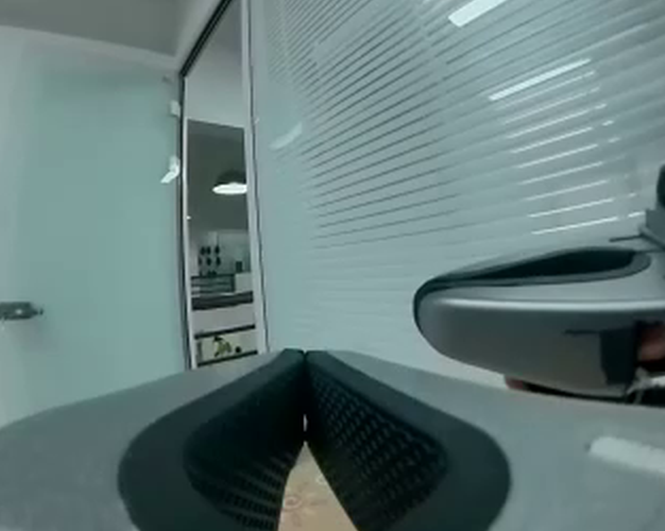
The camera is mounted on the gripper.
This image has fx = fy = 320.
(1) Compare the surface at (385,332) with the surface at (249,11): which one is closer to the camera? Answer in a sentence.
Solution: The surface at (385,332) is nearer the lens.
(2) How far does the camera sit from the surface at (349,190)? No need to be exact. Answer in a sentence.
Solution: It's 25 inches away.
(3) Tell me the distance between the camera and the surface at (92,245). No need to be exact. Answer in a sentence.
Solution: It's roughly 51 inches from the lens.
